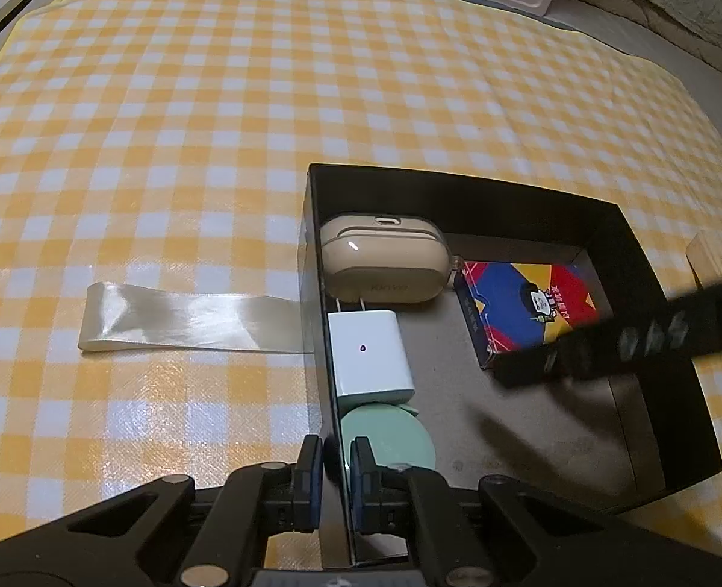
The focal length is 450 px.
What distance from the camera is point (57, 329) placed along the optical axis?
198 millimetres

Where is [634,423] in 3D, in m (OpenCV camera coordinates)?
(0.168, 0.074, 0.228)

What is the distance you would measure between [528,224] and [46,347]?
287mm

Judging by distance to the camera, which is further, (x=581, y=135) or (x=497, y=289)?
(x=581, y=135)

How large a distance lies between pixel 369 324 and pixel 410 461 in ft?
0.219

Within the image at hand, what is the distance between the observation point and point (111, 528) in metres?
0.068

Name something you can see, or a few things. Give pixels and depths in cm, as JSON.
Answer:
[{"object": "beige case", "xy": [384, 260], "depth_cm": 22.3}, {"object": "black box", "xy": [634, 263], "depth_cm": 24.3}]

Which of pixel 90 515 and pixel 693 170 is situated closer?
pixel 90 515

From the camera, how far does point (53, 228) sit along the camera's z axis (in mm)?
227

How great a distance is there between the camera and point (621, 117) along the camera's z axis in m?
0.460

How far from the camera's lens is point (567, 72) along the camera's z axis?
1.591 ft

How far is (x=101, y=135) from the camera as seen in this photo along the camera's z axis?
0.898 feet

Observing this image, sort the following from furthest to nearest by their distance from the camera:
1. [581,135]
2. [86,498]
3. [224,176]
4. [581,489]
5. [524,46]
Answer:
[524,46] → [581,135] → [224,176] → [581,489] → [86,498]

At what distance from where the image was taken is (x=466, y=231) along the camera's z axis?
268mm

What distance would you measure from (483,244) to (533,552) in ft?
0.753

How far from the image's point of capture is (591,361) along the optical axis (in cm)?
11.7

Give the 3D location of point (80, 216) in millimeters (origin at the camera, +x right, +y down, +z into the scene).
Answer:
(-171, -52, 237)

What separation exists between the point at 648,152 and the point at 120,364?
553 millimetres
